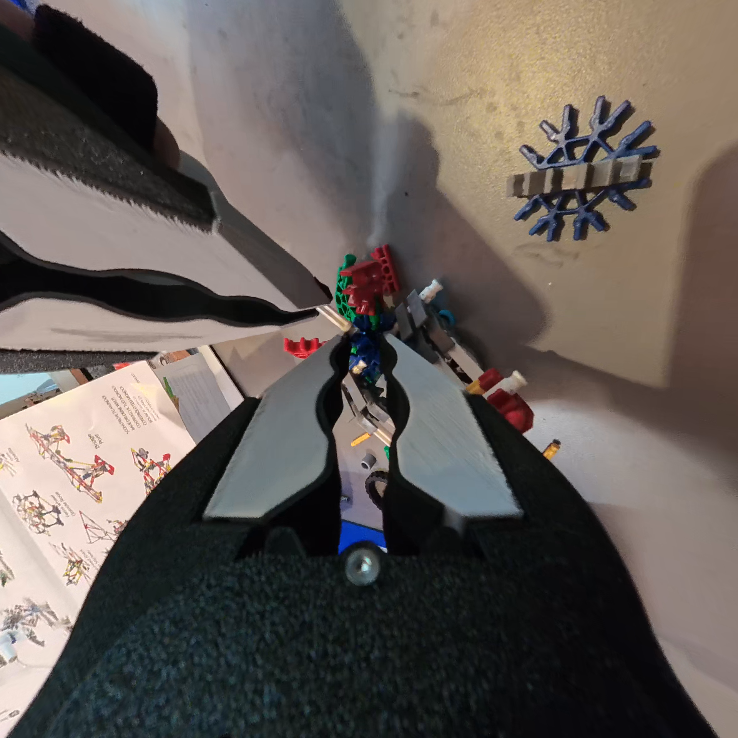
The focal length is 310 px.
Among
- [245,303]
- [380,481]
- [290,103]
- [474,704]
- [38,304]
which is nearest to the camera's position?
[474,704]

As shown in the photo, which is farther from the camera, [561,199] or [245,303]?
[245,303]

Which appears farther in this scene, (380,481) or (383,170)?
(380,481)

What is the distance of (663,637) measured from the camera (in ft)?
0.54

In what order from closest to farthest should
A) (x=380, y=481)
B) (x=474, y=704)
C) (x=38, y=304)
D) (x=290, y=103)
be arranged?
(x=474, y=704) → (x=38, y=304) → (x=290, y=103) → (x=380, y=481)

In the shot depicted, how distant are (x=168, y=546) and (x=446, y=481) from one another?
5.6 centimetres

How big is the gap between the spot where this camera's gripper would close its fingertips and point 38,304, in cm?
11.2

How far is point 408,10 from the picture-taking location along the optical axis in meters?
0.10

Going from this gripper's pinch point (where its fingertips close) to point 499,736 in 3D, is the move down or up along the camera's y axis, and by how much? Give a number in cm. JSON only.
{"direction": "down", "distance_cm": 5.8}

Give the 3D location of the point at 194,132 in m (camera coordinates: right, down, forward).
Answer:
(-0.104, -0.141, 0.184)

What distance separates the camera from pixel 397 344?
121mm

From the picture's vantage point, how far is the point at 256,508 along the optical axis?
0.06 meters

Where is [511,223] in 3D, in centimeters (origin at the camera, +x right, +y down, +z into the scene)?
(5.4, -5.5, 11.7)

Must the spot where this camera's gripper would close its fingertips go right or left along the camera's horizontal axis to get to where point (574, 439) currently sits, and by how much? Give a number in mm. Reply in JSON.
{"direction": "right", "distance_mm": 94}

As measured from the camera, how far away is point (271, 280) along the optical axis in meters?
0.10

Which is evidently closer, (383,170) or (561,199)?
(561,199)

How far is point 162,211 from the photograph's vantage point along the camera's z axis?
72 mm

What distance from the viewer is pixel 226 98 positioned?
161mm

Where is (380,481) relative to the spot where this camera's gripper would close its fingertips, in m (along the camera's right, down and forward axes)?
(0.009, 0.105, 0.095)

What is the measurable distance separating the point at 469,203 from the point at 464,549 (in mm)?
119

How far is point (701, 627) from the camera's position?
14.9 cm

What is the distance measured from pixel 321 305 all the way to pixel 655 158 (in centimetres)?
11.7

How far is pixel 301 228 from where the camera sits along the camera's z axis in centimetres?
17.4

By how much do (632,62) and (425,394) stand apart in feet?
0.35

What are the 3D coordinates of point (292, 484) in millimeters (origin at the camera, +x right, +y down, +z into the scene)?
(-17, 26, 69)

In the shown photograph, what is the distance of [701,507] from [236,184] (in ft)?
0.91

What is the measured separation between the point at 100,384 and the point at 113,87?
15.9 centimetres
